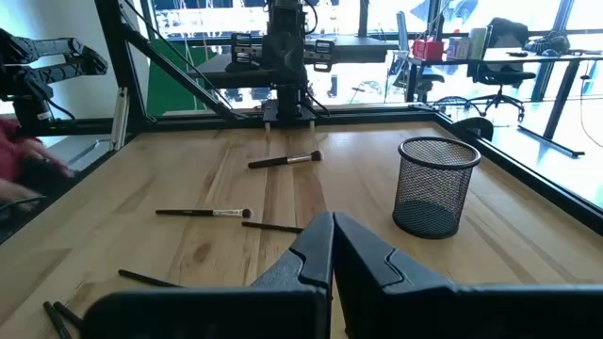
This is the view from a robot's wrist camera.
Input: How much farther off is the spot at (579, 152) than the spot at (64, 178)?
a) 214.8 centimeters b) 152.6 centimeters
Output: a
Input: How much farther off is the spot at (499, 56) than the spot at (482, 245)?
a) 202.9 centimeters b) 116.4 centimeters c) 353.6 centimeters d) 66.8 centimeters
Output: a
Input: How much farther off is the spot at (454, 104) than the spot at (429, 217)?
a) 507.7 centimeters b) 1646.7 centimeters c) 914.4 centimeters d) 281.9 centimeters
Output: d
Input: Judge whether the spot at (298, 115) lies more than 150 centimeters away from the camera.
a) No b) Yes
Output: a
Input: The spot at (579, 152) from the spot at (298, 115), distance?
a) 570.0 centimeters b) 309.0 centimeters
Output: b
